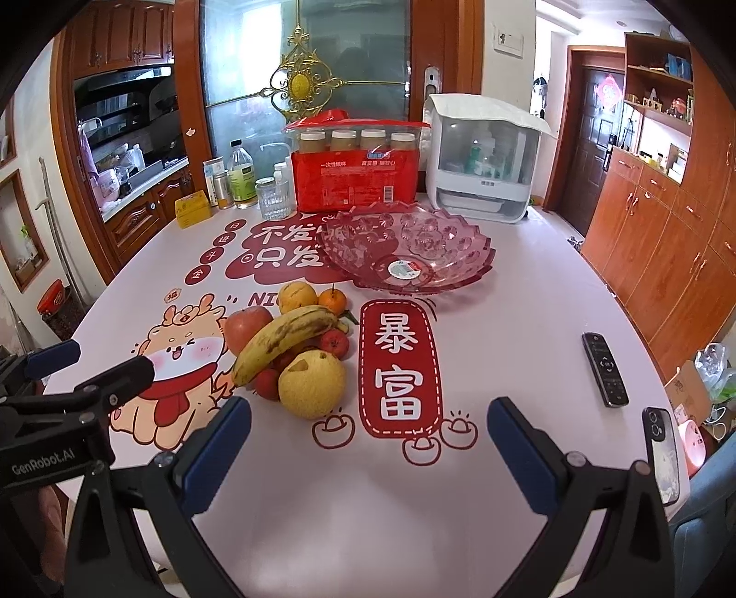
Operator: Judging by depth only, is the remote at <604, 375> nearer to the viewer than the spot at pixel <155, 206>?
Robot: Yep
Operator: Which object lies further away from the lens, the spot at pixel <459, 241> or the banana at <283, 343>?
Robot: spot at pixel <459, 241>
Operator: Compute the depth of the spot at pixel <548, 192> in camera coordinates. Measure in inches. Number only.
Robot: 100.2
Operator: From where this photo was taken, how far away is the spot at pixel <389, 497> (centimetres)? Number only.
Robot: 22.4
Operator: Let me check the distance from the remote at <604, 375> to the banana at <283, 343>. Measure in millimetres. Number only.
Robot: 426
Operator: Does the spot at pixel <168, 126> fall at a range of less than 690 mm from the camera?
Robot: Nope
